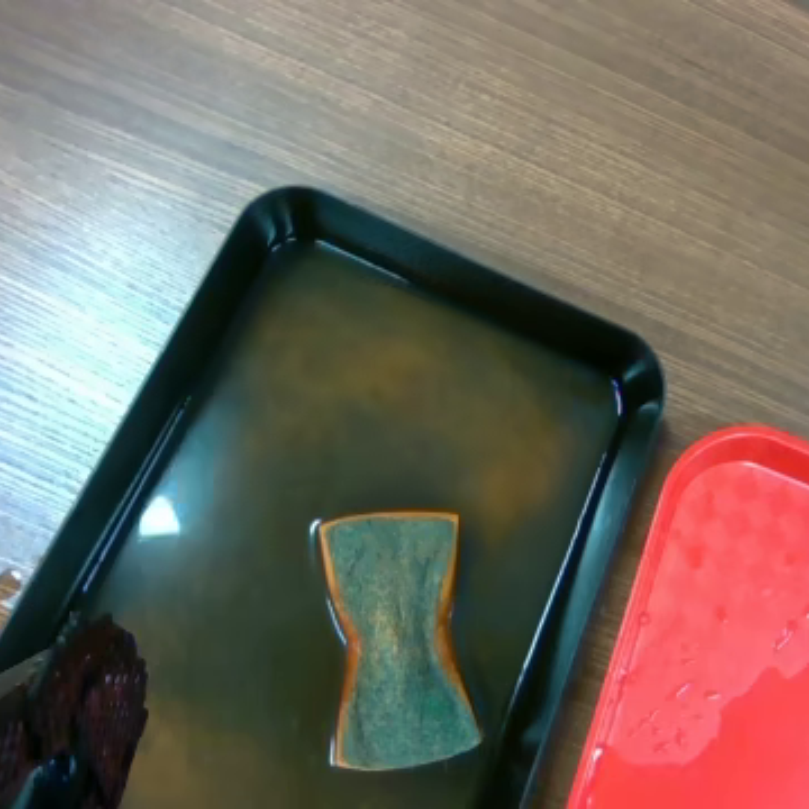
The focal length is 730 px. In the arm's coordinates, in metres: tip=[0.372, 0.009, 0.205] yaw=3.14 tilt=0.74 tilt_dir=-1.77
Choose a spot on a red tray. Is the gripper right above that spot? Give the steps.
Red tray: pixel (803, 549)
Going straight down, the gripper lands at: (413, 625)
Offset right in the image ≈ 0.183 m
Offset up in the image ≈ 0.033 m
Image right, in the arm's axes = (cos(yaw), sin(yaw)) = (cos(3.14), sin(3.14)) = (-1.000, 0.002)
Image up, in the arm's axes = (-sin(yaw), cos(yaw)) = (-0.002, -1.000)
Move = offset right * image right + offset up * image up = 0.183 * (-1.000, 0.002) + 0.033 * (-0.002, -1.000) = (-0.183, -0.033) m
Target = tip + move = (0.372, 0.009) + (-0.183, -0.033) = (0.189, -0.024) m
Length of the move = sqrt((-0.183)^2 + (-0.033)^2) = 0.186 m
Lined up (within 0.02 m)? 0.186 >= 0.02, so no
